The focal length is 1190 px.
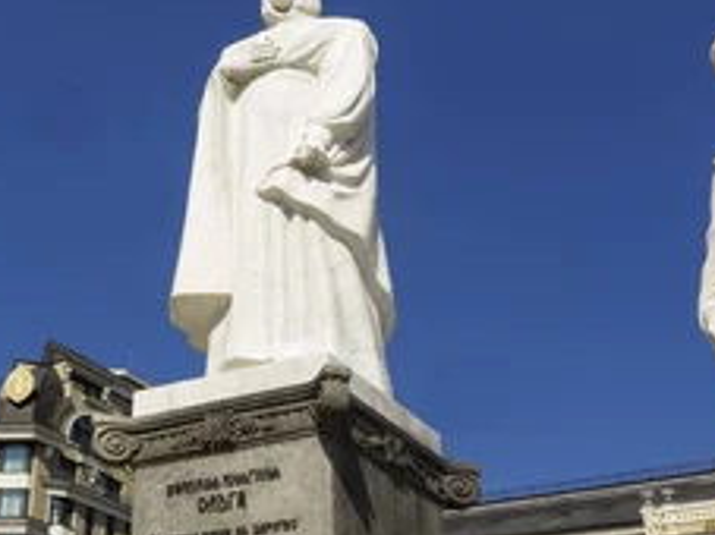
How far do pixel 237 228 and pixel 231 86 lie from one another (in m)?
1.43

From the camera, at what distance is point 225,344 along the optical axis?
8.42 metres

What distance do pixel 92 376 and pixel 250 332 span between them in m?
62.5

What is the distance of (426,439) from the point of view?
27.1 feet

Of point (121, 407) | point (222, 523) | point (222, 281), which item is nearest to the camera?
point (222, 523)

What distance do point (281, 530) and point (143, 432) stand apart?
1416 mm

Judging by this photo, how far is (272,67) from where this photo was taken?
31.0 ft

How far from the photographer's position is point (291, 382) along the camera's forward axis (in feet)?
24.4

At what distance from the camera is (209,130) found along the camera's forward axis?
31.1ft

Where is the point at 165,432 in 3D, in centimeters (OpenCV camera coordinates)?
(-128, 111, 787)

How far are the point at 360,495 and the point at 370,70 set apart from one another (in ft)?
11.5

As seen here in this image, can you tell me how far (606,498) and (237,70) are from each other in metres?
53.2

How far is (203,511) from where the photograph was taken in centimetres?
750

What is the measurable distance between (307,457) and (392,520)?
816mm

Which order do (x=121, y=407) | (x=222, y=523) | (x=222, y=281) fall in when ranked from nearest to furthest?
(x=222, y=523), (x=222, y=281), (x=121, y=407)

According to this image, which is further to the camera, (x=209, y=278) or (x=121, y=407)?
(x=121, y=407)

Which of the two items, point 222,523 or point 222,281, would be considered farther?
point 222,281

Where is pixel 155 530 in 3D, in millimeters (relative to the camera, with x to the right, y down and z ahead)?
(-1317, 1717, 7642)

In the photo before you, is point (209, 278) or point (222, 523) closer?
point (222, 523)

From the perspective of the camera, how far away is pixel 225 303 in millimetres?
8600

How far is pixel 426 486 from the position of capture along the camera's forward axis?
8.10 meters

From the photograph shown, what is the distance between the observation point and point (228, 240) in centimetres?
888

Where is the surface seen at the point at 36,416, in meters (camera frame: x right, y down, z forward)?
(-16.76, 7.82, 61.47)
